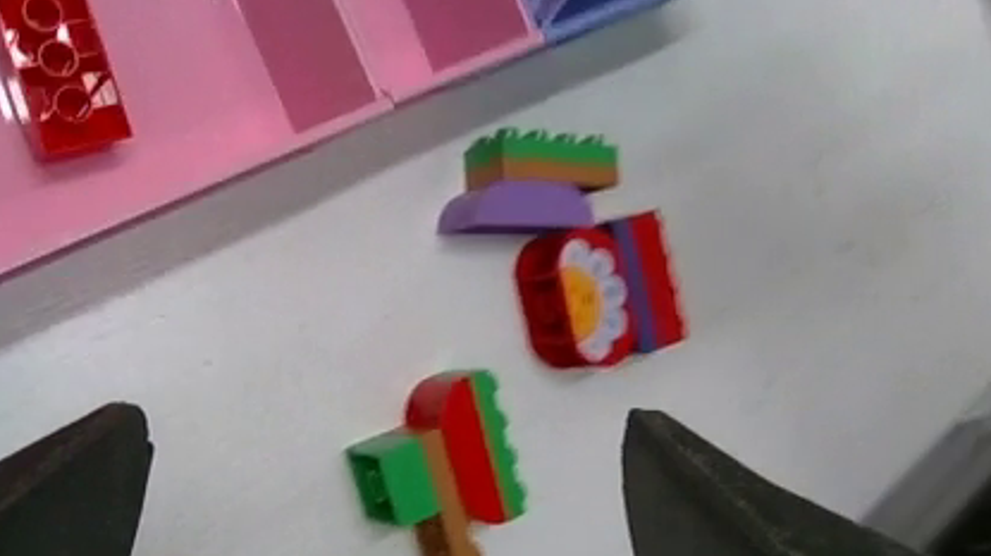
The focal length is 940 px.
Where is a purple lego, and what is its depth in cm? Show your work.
Pixel: (514, 206)
Edges: (447, 207), (591, 207)
Apparent span = 591 - 447 = 144 px
True span ≈ 6.5 cm
Depth = focal length × true span / apparent span = 940 × 6.5 / 144 = 42.4 cm
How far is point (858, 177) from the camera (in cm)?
56.6
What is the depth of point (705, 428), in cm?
49.0
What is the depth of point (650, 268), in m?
0.437
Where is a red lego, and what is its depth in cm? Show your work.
Pixel: (68, 106)
Edges: (12, 72), (100, 42)
Apparent span = √((100 - 12)² + (72 - 42)²) = 93 px
True span ≈ 3.2 cm
Depth = focal length × true span / apparent span = 940 × 3.2 / 93 = 32.3 cm
